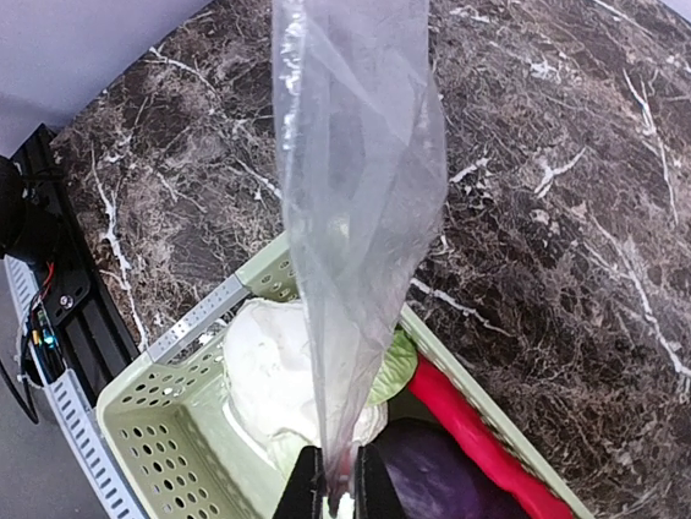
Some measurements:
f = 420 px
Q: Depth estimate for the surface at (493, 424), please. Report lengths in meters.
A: 0.208 meters
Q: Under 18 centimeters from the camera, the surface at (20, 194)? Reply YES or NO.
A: NO
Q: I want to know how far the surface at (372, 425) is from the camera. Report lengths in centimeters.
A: 22.0 centimeters
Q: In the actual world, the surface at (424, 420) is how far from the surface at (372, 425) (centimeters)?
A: 3.6 centimeters
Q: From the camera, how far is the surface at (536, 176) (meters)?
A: 0.320 meters
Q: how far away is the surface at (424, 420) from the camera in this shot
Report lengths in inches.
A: 9.2 inches
